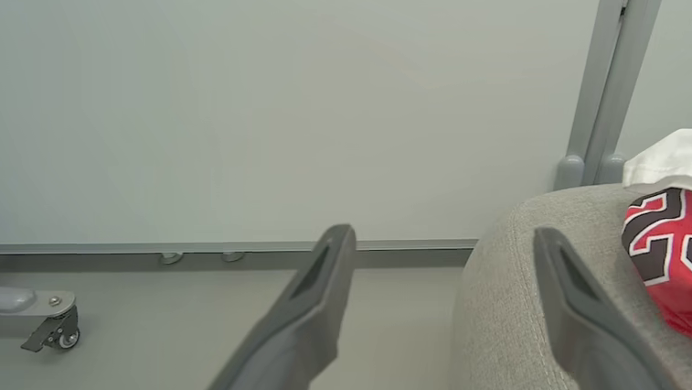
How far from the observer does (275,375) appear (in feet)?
0.243

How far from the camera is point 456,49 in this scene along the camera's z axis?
0.553 m

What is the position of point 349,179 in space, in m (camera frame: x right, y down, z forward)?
(0.007, -0.022, 0.673)

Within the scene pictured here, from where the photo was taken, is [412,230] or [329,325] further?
[412,230]

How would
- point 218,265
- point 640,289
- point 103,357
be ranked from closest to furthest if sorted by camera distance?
point 640,289 → point 103,357 → point 218,265

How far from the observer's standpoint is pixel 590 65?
0.543 metres

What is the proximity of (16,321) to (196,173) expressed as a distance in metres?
0.377

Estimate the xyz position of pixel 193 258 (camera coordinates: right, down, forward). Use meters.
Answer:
(-0.268, 0.115, 0.860)

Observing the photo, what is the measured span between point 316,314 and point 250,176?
0.619 m

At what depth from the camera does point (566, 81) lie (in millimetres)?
557

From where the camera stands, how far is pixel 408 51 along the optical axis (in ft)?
1.843

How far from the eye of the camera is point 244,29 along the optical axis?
0.572 meters

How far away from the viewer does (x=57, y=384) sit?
26.29 inches

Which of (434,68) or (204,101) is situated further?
(204,101)

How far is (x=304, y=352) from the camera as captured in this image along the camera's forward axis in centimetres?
8.2

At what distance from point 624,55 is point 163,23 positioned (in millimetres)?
578

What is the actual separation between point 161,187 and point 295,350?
68.5 centimetres
